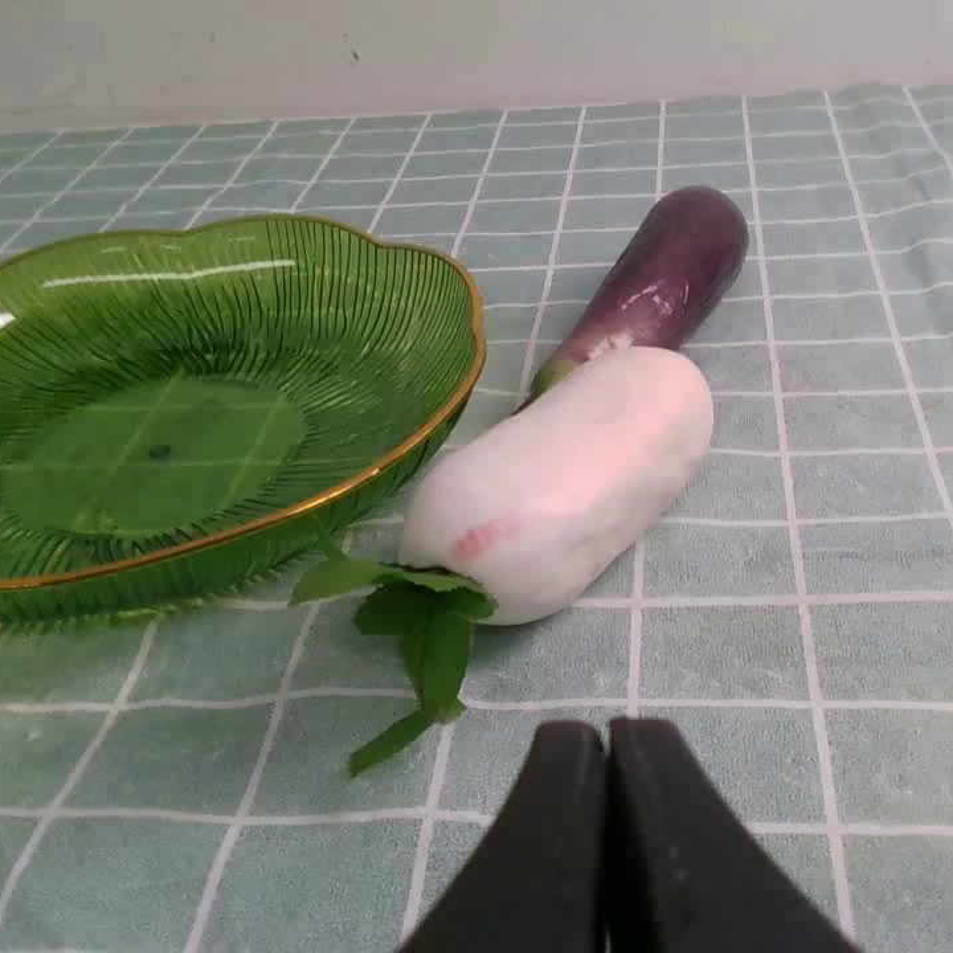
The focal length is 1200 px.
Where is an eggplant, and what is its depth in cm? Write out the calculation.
Position in the image: (674, 273)
Endpoints: (603, 281), (686, 339)
Apparent size = sqrt((686 - 603)^2 + (339 - 281)^2) = 101 px
True size: about 3.9 cm
Distance from the camera = focal length * true size / apparent size = 1200 * 3.9 / 101 = 46.3 cm
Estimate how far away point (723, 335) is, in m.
0.489
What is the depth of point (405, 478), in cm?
38.2
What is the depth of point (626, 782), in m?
0.100
